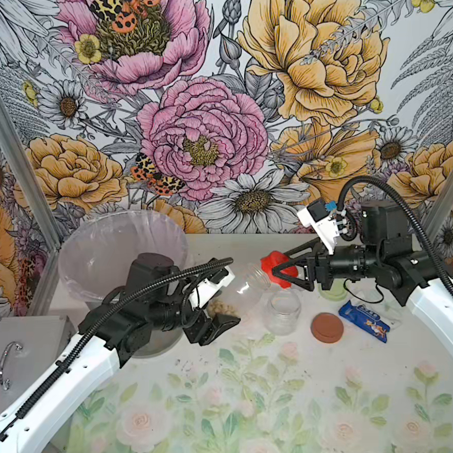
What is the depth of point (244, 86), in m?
0.914
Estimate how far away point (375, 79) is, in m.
0.905
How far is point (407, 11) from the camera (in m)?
0.802
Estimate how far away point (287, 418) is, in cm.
87.7
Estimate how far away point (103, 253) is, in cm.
88.6
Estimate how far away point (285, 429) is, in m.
0.861
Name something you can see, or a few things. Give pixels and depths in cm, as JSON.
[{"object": "silver aluminium case", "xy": [12, 348], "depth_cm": 77.7}]
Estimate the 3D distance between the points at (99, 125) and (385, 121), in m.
0.726
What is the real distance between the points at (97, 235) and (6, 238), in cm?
29.4
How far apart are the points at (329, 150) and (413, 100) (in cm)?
22.2
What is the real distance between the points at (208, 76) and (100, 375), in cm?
71.4
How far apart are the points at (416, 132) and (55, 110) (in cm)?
91.3
